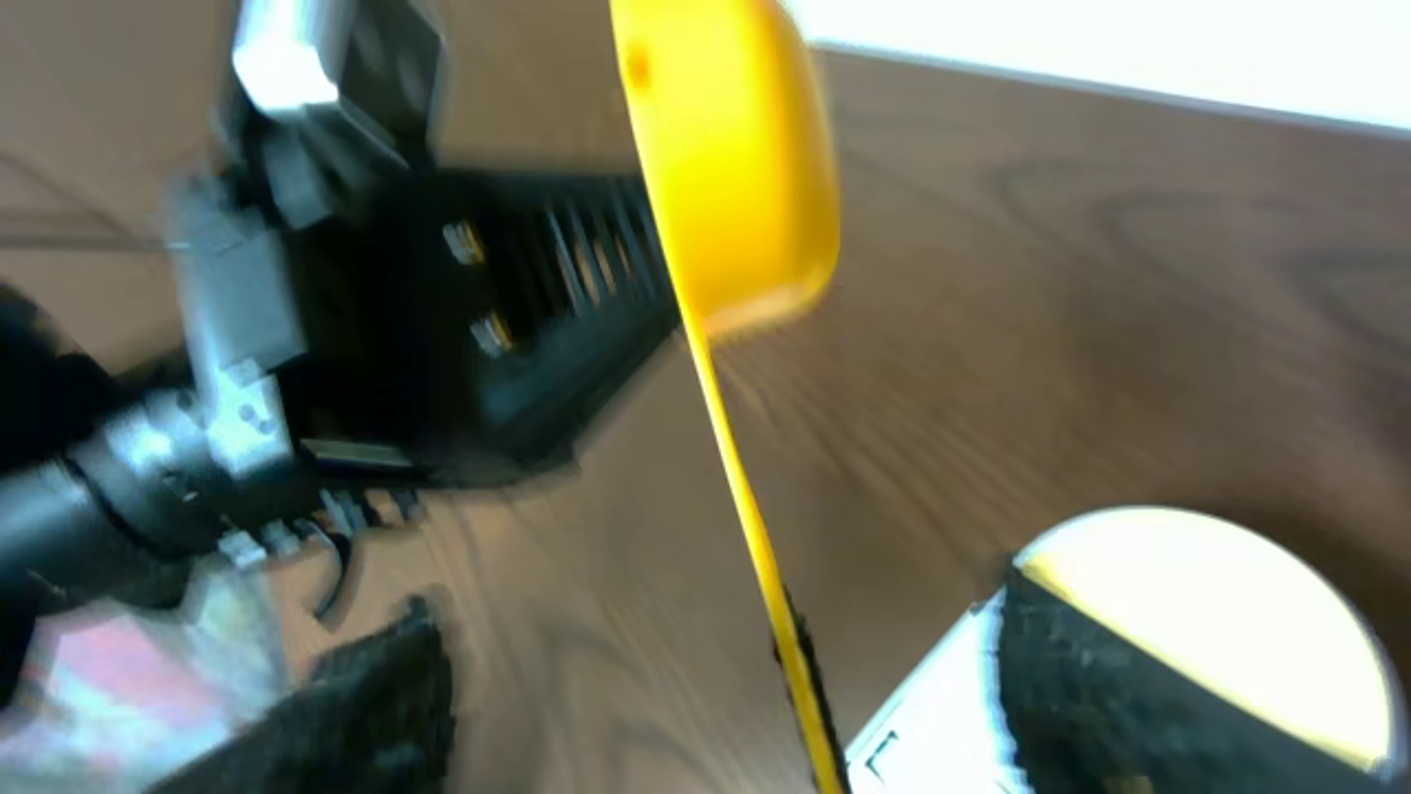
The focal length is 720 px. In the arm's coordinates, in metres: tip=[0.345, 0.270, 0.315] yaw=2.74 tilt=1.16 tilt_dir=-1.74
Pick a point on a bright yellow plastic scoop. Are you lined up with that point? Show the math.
Bright yellow plastic scoop: at (713, 56)
Spot straight below the gripper: below the image
Gap right in the image ≈ 0.022 m
Gap up in the image ≈ 0.073 m
Image right, in the arm's axes = (cos(yaw), sin(yaw)) = (cos(2.74), sin(2.74)) = (-0.920, 0.391)
Image up, in the arm's axes = (-sin(yaw), cos(yaw)) = (-0.391, -0.920)
Move = gap right × image right + gap up × image up = 0.022 × (-0.920, 0.391) + 0.073 × (-0.391, -0.920) = (-0.049, -0.059) m
Target = tip + move = (0.345, 0.270) + (-0.049, -0.059) = (0.296, 0.211) m
Length of the move = √((-0.049)² + (-0.059)²) = 0.077 m
Lined up (within 0.02 m)? 0.077 ≥ 0.02, so no
